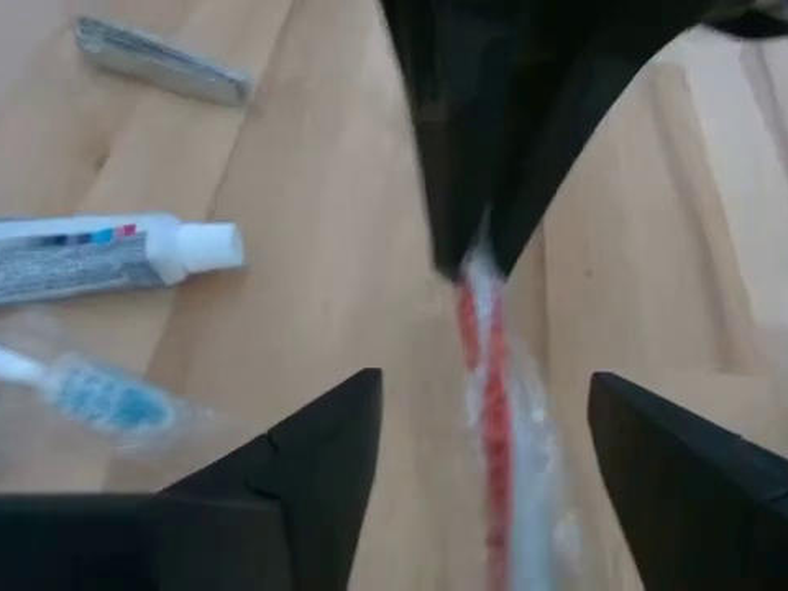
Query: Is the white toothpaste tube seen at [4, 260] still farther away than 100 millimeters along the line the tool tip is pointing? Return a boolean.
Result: false
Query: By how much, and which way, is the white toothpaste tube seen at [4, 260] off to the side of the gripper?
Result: 15.7 centimeters left
